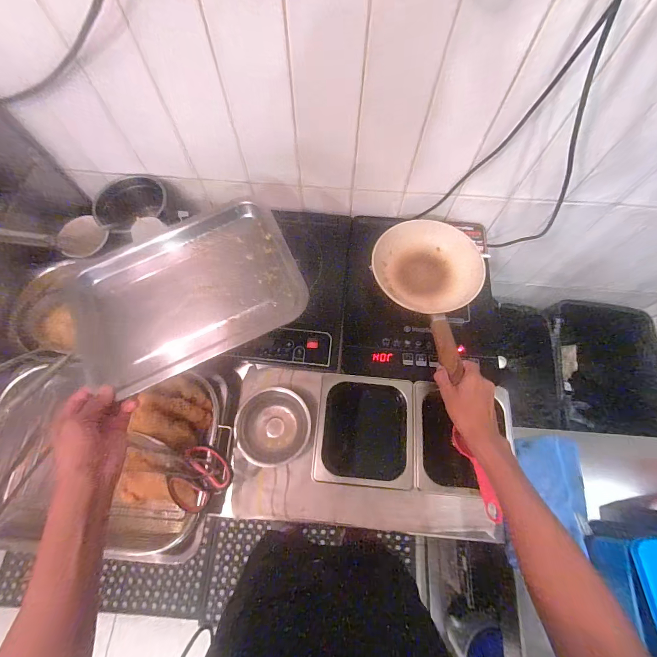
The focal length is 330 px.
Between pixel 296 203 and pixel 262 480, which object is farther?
pixel 296 203

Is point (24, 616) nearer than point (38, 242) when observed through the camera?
Yes

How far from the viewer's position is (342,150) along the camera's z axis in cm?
57.8

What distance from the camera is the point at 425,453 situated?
21.09 inches

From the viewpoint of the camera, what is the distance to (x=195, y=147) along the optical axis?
610mm

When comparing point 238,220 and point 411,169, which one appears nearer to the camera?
point 238,220

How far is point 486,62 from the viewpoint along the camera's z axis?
17.21 inches

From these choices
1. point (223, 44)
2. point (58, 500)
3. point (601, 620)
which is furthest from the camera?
point (223, 44)

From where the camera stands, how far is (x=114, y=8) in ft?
1.363

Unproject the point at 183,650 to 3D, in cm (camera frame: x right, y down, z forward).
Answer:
(-18.0, 40.1, 40.8)

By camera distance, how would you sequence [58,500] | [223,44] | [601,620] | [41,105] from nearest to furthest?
1. [601,620]
2. [58,500]
3. [223,44]
4. [41,105]

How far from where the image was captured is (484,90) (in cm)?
46.8

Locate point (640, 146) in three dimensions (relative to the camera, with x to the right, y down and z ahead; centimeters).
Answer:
(50.8, -29.6, 53.5)

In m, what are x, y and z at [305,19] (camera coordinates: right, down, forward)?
(-0.028, -0.385, 0.409)

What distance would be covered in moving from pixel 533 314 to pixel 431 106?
69.9cm

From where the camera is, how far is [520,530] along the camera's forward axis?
1.209ft

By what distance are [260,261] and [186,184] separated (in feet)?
1.136

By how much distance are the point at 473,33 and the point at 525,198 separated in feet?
1.100

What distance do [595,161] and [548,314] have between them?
49.2 centimetres

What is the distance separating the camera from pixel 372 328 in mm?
620

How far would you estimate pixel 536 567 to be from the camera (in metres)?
0.344

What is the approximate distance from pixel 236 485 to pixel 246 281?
1.188 ft

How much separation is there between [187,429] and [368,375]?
1.071ft
